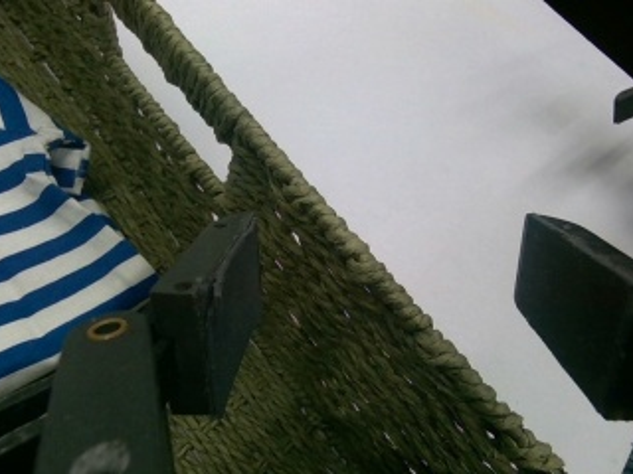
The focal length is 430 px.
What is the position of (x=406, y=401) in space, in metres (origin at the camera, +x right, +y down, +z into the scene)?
(0.028, 0.050, 0.129)

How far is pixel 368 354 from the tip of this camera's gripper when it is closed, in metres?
0.04

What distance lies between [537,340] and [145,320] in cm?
25.8

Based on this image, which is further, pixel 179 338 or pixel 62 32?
pixel 62 32

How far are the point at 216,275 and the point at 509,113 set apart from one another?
37.2 cm

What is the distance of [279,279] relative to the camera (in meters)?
0.16

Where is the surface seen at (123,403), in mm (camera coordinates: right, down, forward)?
(-24, 21, 55)

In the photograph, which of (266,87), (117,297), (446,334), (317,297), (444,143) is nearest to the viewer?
(317,297)

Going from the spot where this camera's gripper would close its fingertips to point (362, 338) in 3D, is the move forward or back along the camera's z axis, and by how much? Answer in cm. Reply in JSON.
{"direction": "forward", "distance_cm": 1.9}

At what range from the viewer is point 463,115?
35.3cm

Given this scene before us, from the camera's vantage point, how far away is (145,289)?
174 millimetres

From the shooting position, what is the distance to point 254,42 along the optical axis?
1.050ft

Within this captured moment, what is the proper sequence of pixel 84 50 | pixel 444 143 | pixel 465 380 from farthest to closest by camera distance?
pixel 444 143 → pixel 84 50 → pixel 465 380

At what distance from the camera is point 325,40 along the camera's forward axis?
0.35 metres

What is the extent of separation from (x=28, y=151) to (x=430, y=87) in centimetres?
29.2

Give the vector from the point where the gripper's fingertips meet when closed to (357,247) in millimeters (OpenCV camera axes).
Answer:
(-7, -4, 0)

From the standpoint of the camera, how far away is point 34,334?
0.530 feet

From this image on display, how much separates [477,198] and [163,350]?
282 mm

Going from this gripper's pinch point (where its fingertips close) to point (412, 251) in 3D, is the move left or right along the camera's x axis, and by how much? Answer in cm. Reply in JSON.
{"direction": "right", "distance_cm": 4.3}

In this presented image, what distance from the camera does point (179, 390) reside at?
7.5 centimetres

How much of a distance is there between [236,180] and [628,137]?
446mm

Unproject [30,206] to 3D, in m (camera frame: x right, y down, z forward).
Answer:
(-0.117, -0.013, 0.183)

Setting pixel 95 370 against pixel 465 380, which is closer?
pixel 95 370

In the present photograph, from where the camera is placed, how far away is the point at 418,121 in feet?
1.09

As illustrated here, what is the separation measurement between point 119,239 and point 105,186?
6.1cm

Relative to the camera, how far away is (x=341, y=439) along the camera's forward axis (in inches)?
7.38

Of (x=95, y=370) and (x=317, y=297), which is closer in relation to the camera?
(x=95, y=370)
